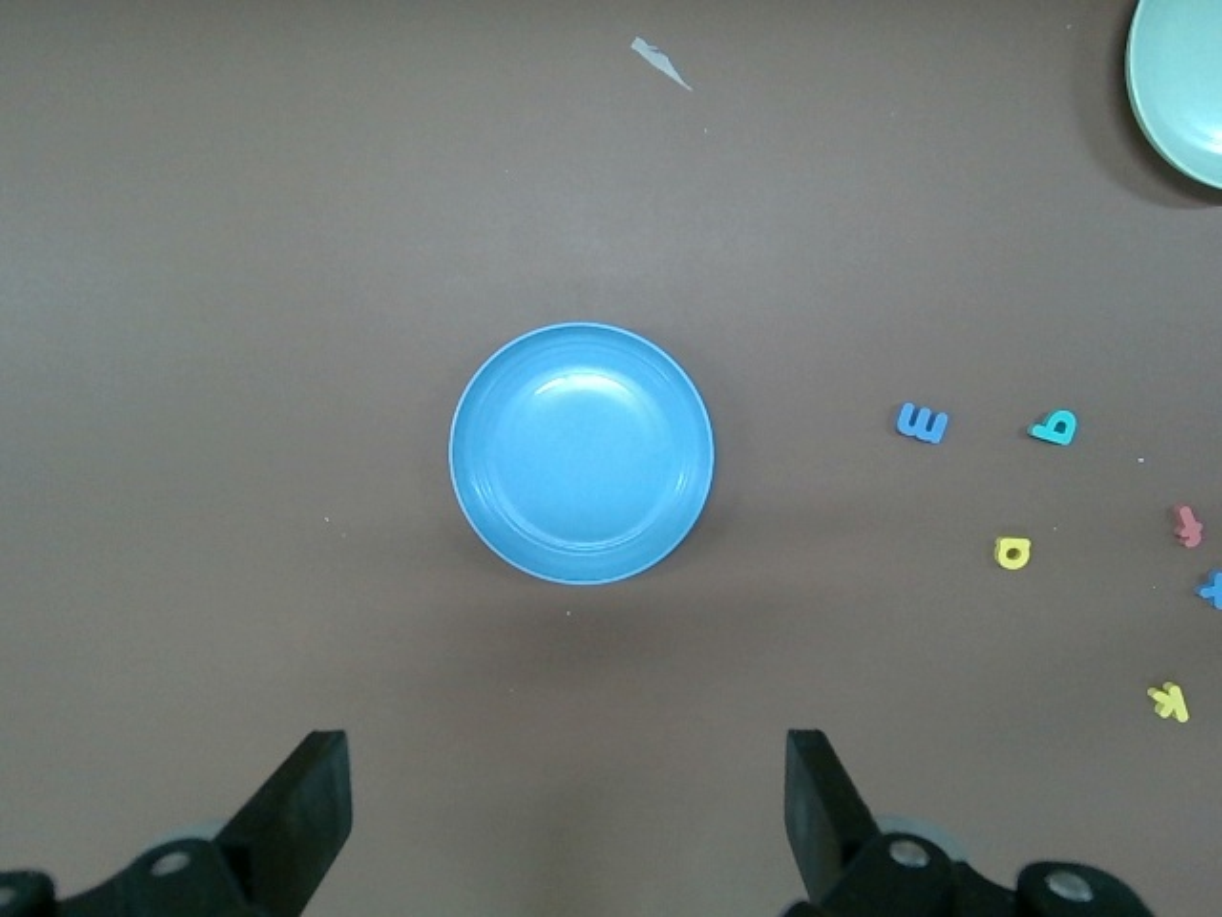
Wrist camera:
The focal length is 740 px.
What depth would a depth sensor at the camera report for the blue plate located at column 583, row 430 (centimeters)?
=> 56.8 cm or so.
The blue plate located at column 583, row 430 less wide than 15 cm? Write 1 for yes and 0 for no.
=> 0
